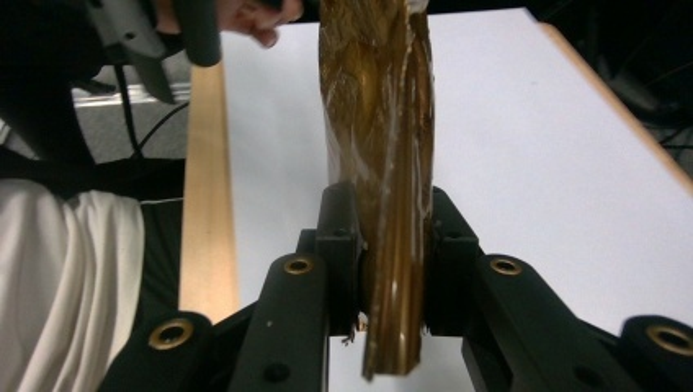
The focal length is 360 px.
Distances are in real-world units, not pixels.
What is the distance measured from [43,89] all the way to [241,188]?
0.291 meters

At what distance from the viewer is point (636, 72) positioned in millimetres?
1272

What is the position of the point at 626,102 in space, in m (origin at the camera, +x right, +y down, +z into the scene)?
(1.107, -0.373, 1.382)

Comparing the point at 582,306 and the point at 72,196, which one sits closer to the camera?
the point at 582,306

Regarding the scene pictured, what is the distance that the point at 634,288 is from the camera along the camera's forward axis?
33.3cm

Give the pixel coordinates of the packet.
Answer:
(384, 164)

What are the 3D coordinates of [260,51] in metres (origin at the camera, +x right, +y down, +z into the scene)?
(-0.120, -0.207, 0.503)

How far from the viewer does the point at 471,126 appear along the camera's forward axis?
17.33 inches

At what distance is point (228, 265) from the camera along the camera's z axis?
0.341 metres

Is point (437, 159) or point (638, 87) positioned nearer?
point (437, 159)

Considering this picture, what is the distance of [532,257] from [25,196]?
0.505 meters

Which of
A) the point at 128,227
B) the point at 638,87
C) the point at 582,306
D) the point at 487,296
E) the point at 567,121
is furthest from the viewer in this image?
the point at 638,87

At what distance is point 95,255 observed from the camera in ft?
1.155

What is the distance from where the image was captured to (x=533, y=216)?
0.372m

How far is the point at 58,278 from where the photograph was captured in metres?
0.321

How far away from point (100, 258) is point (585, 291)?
46.8 cm

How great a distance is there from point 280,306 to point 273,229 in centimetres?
29.3

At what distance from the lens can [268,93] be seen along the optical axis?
0.456 meters
